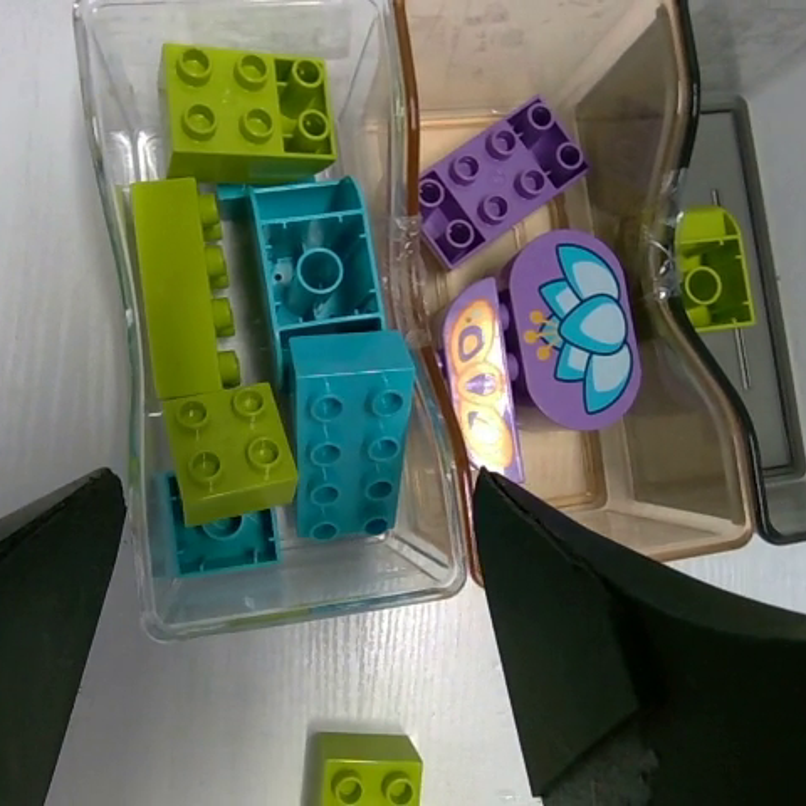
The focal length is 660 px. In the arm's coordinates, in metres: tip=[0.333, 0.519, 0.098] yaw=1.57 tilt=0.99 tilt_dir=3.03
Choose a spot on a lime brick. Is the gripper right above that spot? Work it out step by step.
Lime brick: at (180, 267)
Spot straight below the gripper: (283, 484)
Offset right in the image ≈ -0.030 m
Offset up in the image ≈ 0.061 m
Image right, in the arm's axes = (cos(yaw), sin(yaw)) = (cos(1.57), sin(1.57)) = (0.001, 1.000)
Image up, in the arm's axes = (-sin(yaw), cos(yaw)) = (-1.000, 0.001)
Move = offset right × image right + offset up × image up = -0.030 × (0.001, 1.000) + 0.061 × (-1.000, 0.001) = (-0.061, -0.030) m
New position = tip + move = (0.333, 0.519) + (-0.061, -0.030) = (0.272, 0.489) m
Distance to move = √((-0.061)² + (-0.030)²) = 0.068 m
Lined up (within 0.02 m)? 0.068 ≥ 0.02, so no
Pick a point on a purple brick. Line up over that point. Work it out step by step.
Purple brick: at (523, 160)
Spot straight below the gripper: (283, 484)
Offset right in the image ≈ 0.080 m
Offset up in the image ≈ 0.106 m
Image right, in the arm's axes = (cos(yaw), sin(yaw)) = (cos(1.57), sin(1.57)) = (0.001, 1.000)
Image up, in the arm's axes = (-sin(yaw), cos(yaw)) = (-1.000, 0.001)
Move = offset right × image right + offset up × image up = 0.080 × (0.001, 1.000) + 0.106 × (-1.000, 0.001) = (-0.106, 0.080) m
New position = tip + move = (0.333, 0.519) + (-0.106, 0.080) = (0.227, 0.599) m
Distance to move = √((-0.106)² + 0.080²) = 0.133 m
Lined up before moving (within 0.02 m)? 0.133 ≥ 0.02, so no
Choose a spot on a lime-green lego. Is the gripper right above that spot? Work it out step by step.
Lime-green lego: at (251, 118)
Spot straight below the gripper: (283, 484)
Offset right in the image ≈ -0.011 m
Offset up in the image ≈ 0.101 m
Image right, in the arm's axes = (cos(yaw), sin(yaw)) = (cos(1.57), sin(1.57)) = (0.001, 1.000)
Image up, in the arm's axes = (-sin(yaw), cos(yaw)) = (-1.000, 0.001)
Move = offset right × image right + offset up × image up = -0.011 × (0.001, 1.000) + 0.101 × (-1.000, 0.001) = (-0.101, -0.011) m
New position = tip + move = (0.333, 0.519) + (-0.101, -0.011) = (0.232, 0.508) m
Distance to move = √((-0.101)² + (-0.011)²) = 0.102 m
Lined up (within 0.02 m)? 0.102 ≥ 0.02, so no
